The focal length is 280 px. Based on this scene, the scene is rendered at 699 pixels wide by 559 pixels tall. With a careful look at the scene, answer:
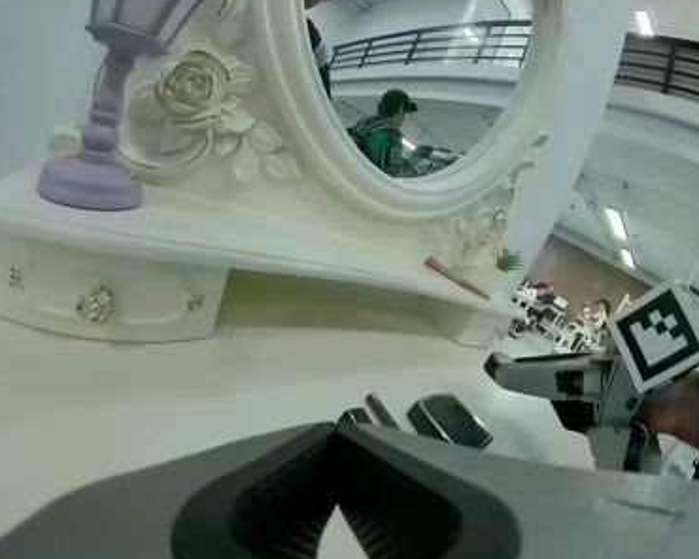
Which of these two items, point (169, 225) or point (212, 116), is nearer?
point (169, 225)

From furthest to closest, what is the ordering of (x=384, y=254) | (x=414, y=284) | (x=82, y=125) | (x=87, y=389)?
(x=384, y=254) → (x=414, y=284) → (x=82, y=125) → (x=87, y=389)

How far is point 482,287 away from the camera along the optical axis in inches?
19.60

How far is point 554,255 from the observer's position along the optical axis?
396.5 centimetres

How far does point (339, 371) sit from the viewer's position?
10.47 inches

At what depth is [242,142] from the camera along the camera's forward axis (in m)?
0.255

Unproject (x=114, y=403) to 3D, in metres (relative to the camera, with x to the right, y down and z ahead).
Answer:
(-0.139, 0.074, 0.130)

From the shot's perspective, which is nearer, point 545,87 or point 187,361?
point 187,361

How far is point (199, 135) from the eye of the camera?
0.227 m

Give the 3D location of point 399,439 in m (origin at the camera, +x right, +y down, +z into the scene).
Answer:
(0.018, 0.057, 0.094)

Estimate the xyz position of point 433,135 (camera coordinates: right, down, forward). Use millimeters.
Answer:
(1169, -1981, 3634)

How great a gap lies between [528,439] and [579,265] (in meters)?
4.717

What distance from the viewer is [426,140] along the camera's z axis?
3.711 m

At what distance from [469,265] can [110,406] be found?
0.563 m

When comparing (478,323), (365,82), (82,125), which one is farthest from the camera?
(365,82)

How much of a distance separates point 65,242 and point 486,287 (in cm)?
55.5

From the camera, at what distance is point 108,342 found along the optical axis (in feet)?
0.533

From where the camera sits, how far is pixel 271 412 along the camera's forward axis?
18.6 centimetres

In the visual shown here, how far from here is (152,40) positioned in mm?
117

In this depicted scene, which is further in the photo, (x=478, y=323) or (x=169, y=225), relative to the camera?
(x=478, y=323)

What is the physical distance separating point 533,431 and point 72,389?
46.7 cm

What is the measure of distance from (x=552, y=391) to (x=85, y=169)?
15.55 inches

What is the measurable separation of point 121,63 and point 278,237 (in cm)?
18.4
